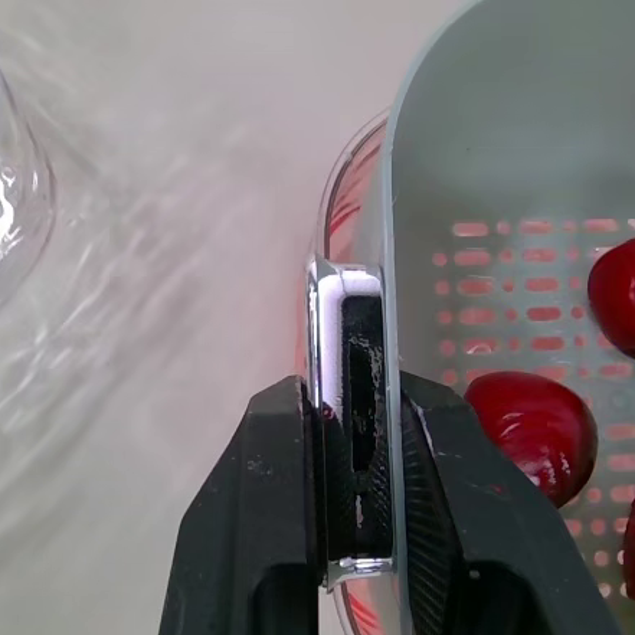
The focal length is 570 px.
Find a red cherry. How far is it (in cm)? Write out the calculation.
Position in the image: (532, 416)
Edges: (490, 375), (589, 472)
Apparent size = √((589 - 490)² + (472 - 375)²) = 139 px
Actual size ≈ 3.2 cm
Depth = focal length · actual size / apparent size = 570 · 3.2 / 139 = 13.1 cm
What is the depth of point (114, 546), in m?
0.18
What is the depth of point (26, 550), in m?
0.18
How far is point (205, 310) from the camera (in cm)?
19.6
